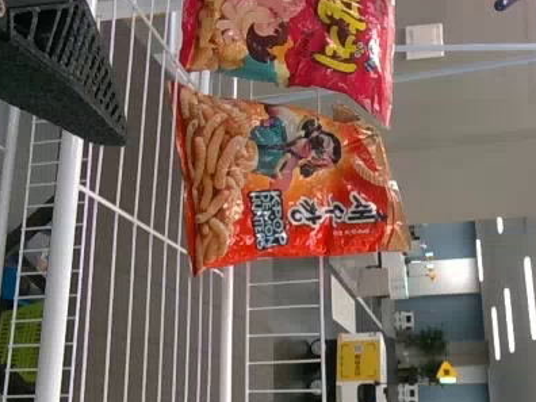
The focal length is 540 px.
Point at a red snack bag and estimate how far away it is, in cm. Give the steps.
Pixel: (283, 19)
Edges: (184, 9), (393, 50)
Apparent size = sqrt((393 - 184)^2 + (50 - 9)^2) = 213 px
Real size ≈ 20.9 cm
Distance = focal length * real size / apparent size = 540 * 20.9 / 213 = 53.0 cm
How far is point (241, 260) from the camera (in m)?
0.476
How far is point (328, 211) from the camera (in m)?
0.496
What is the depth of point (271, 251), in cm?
47.7
